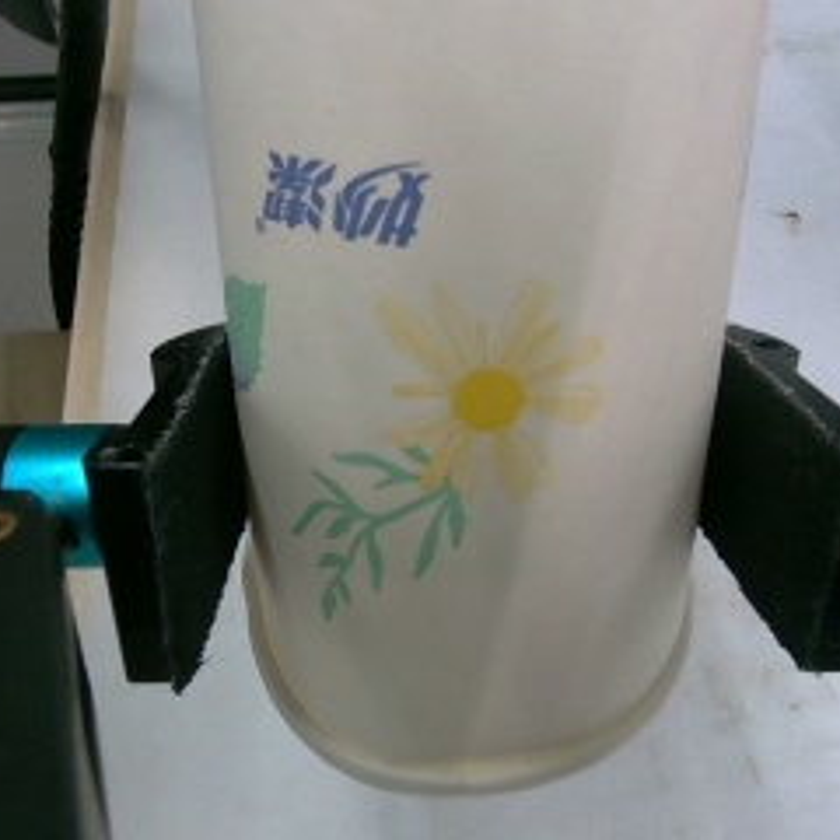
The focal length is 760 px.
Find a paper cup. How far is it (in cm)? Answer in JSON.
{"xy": [481, 152], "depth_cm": 6.9}
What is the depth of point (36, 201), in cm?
127.0
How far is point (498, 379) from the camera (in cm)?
7.8
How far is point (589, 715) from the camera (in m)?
0.096
